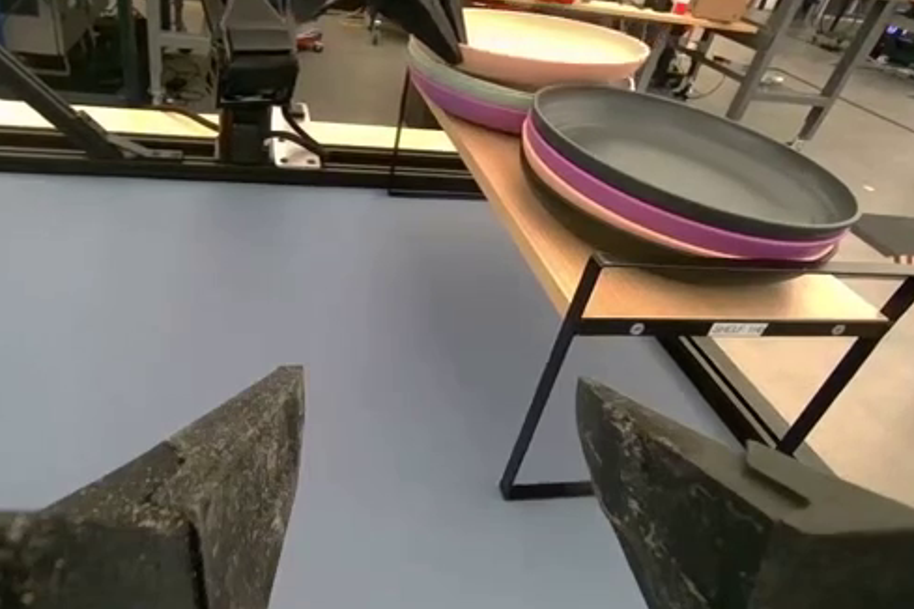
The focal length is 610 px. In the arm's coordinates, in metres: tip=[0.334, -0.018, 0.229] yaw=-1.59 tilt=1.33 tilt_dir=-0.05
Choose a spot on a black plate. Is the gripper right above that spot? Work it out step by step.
Black plate: at (683, 159)
Where the gripper would land: below the picture
Gap right in the picture ≈ 0.211 m
Gap up in the picture ≈ 0.307 m
Picture right, in the arm's axes = (cos(yaw), sin(yaw)) = (cos(-1.59), sin(-1.59)) = (-0.019, -1.000)
Picture up, in the arm's axes = (-sin(yaw), cos(yaw)) = (1.000, -0.019)
Move = gap right * picture right + gap up * picture up = 0.211 * (-0.019, -1.000) + 0.307 * (1.000, -0.019) = (0.303, -0.217) m
New position = tip + move = (0.334, -0.018) + (0.303, -0.217) = (0.637, -0.235) m
Distance to move = sqrt(0.303^2 + (-0.217)^2) = 0.373 m
Lined up (within 0.02 m)? 0.373 >= 0.02, so no
